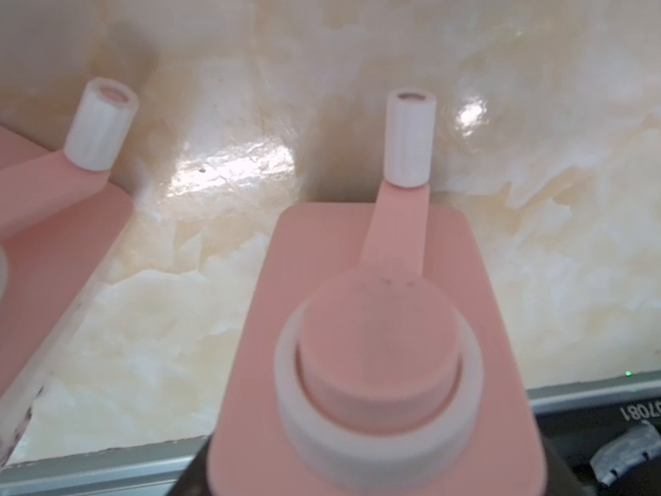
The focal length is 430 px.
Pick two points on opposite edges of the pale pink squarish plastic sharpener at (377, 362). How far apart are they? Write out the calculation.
Actual size ≈ 5.4 cm
Endpoints: (221, 409), (502, 325)
Size in the image = √((502 - 221)² + (409 - 325)²) = 293 px
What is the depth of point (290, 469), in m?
0.06
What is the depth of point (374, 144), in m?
0.13
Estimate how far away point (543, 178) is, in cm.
13.7
